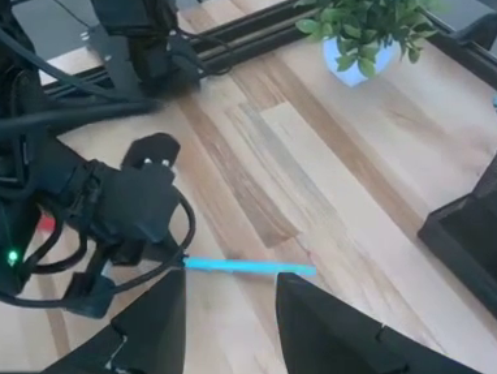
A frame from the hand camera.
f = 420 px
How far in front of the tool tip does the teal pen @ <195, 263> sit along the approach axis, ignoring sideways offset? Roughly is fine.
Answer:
about 12 inches
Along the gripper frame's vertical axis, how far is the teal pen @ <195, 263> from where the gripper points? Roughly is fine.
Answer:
6 inches down
